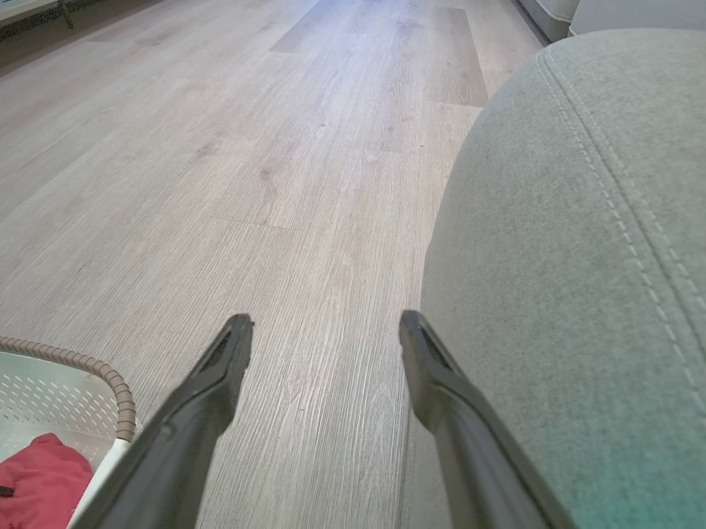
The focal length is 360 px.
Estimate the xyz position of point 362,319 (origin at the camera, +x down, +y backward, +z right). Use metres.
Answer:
(0.077, -0.503, 0.012)

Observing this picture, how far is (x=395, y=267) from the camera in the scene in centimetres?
57.6

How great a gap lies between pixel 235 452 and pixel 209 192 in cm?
47.8

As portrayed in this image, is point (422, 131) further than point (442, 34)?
No

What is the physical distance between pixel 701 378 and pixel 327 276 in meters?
0.48

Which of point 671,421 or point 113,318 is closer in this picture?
point 671,421

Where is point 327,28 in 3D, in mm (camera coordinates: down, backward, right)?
(-965, -1478, -103)

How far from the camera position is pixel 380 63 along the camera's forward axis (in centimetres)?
121.0

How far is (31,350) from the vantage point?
26.9cm

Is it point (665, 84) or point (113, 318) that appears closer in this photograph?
point (665, 84)

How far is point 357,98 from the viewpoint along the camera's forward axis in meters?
1.01

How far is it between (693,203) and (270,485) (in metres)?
0.39

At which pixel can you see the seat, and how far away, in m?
(624, 258), 0.119 m

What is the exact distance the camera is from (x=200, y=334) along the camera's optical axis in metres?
0.47

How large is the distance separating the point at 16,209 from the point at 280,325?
1.877 ft

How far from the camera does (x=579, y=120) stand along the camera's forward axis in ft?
0.59

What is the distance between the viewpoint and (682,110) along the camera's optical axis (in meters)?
0.15

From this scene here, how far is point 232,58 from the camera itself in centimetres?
120.5
